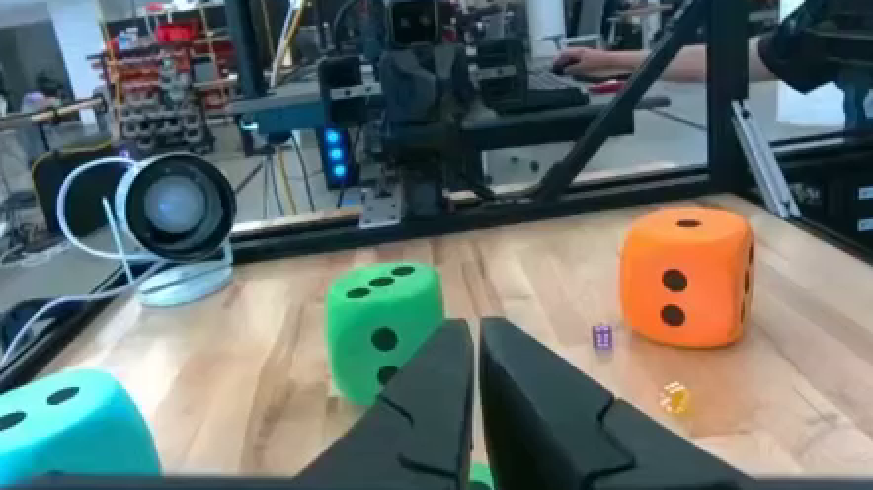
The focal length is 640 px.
Prompt: To widen the gap between the green die at (386, 313) and the teal die at (62, 427) by nudging only the teal die at (62, 427), which side of the teal die at (62, 427) do you touch, right or left, in the camera's view?
Response: right

Prompt: As the wrist camera sees it, which direction, left or right, takes the gripper away from contact with the orange-red die at (690, 244)?
Response: left

Prompt: Would it be wrong to deny that the green die at (386, 313) is to the left of the teal die at (62, 427), from the camera's perspective?
Response: no

Prompt: If x were measured leftward from the right edge, which of the orange-red die at (690, 244) and the image centre would have the higher x, the centre or the object?
Response: the centre

